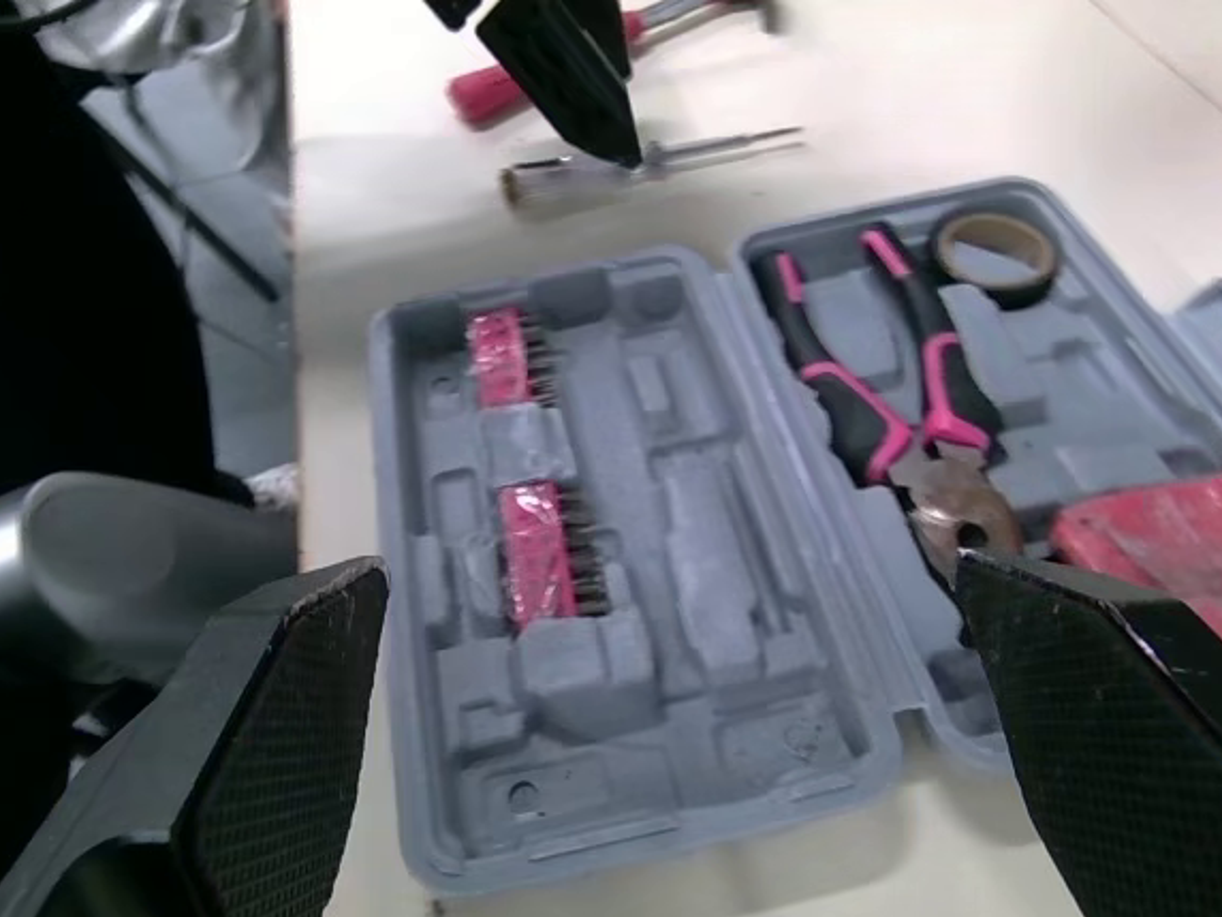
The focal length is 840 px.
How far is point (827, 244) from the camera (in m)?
0.295
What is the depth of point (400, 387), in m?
0.279
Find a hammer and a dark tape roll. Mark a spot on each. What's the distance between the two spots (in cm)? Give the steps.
Hammer: pixel (483, 95), depth ≈ 38.2 cm
Dark tape roll: pixel (992, 229), depth ≈ 29.4 cm
Offset in the image plane ≈ 21.4 cm
Depth offset = 38.2 - 29.4 = 8.8 cm
Straight-line distance = √(offset in the image plane² + depth offset²) = √(21.4² + 8.8²) = 23.1 cm
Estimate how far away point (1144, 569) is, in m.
0.210
